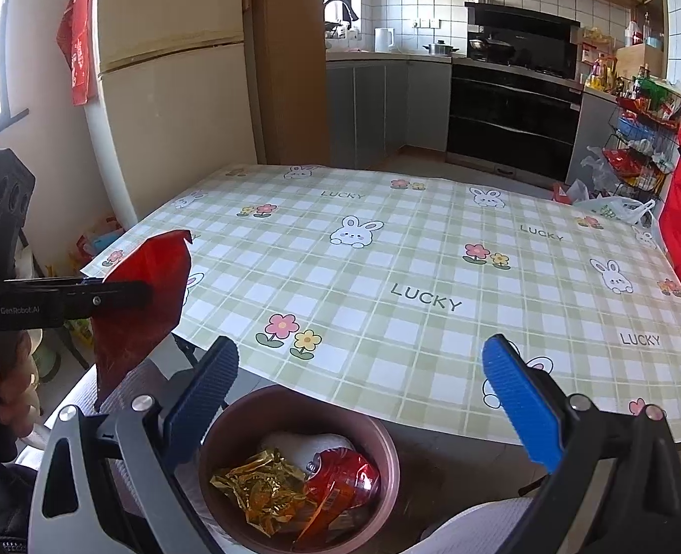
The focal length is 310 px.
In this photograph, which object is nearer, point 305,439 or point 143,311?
point 143,311

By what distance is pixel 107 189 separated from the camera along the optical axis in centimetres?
88.8

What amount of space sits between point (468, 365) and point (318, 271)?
0.242m

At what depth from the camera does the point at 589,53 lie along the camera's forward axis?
3.933 feet

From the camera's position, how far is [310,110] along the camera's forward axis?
1038 millimetres

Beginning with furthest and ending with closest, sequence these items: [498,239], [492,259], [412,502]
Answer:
[412,502]
[498,239]
[492,259]

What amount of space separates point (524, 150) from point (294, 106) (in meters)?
1.601

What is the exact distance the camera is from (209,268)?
1.517 ft

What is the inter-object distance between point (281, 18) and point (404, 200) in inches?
29.94

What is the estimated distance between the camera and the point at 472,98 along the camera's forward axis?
1.661 metres

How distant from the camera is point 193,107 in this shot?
0.698 metres

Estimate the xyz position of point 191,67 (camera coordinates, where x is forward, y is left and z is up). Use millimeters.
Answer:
(624, 426, 560)

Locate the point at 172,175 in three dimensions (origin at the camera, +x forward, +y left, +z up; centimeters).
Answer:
(73.5, 47.7, 27.3)

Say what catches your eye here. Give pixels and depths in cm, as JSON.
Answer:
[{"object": "crushed red can", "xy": [345, 478], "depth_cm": 36.9}, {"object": "table", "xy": [410, 283], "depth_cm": 41.1}, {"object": "brown bin", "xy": [385, 438], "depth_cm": 35.8}]

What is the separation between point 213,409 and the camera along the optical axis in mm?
94

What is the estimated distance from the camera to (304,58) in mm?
884

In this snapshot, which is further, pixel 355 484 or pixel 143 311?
pixel 355 484

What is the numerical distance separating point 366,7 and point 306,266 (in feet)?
9.174
